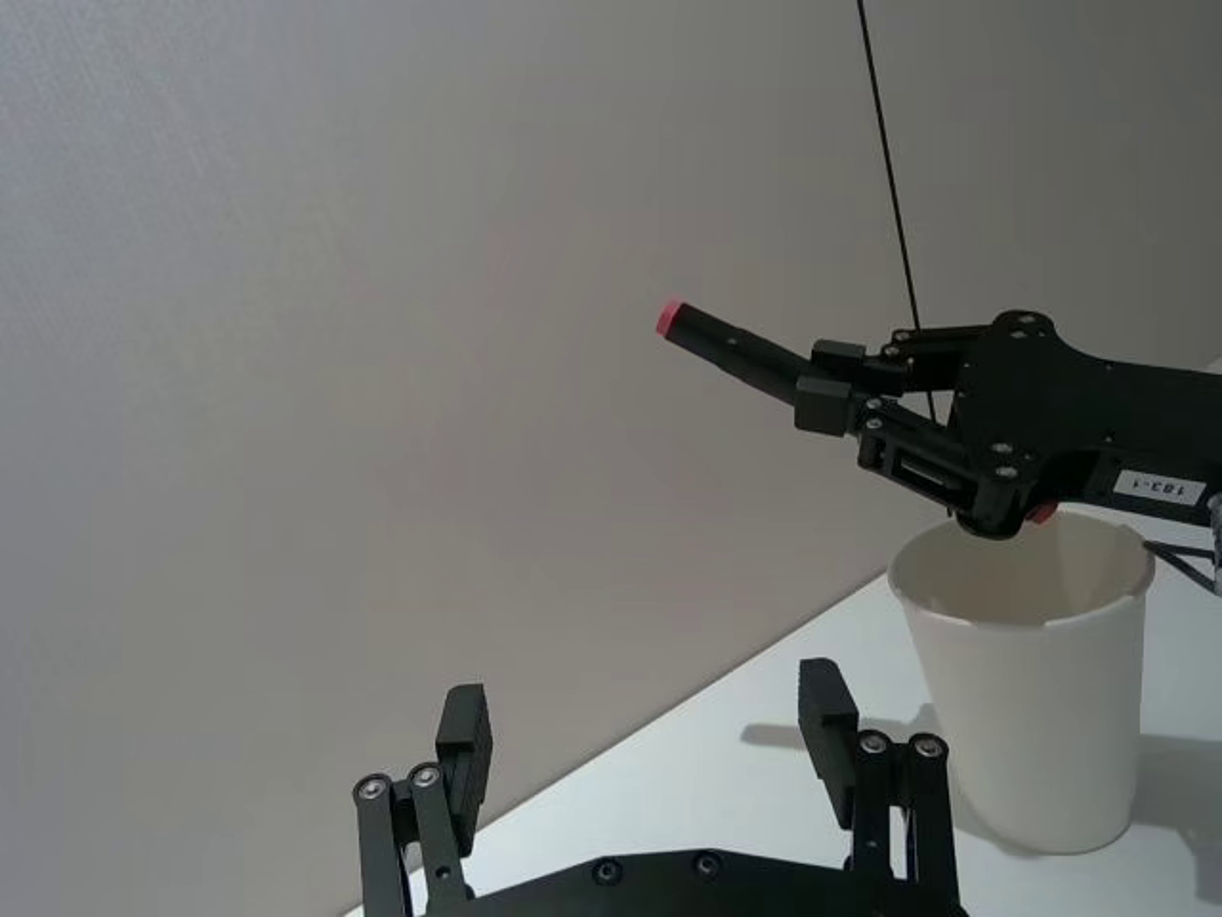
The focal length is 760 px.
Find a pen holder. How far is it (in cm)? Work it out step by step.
Location: (1030, 707)
Opposite edges: (923, 672), (1140, 691)
Size in pixels = sqrt((1140 - 923)^2 + (691 - 672)^2) = 218 px
Physical size: about 7.2 cm
Depth = focal length * physical size / size in pixels = 760 * 7.2 / 218 = 25.1 cm
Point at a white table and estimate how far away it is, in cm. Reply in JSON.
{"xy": [709, 763], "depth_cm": 38.3}
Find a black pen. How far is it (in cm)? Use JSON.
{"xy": [737, 348], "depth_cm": 25.0}
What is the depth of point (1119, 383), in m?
0.22
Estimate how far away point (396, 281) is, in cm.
33.5
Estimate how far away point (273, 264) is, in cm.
31.1
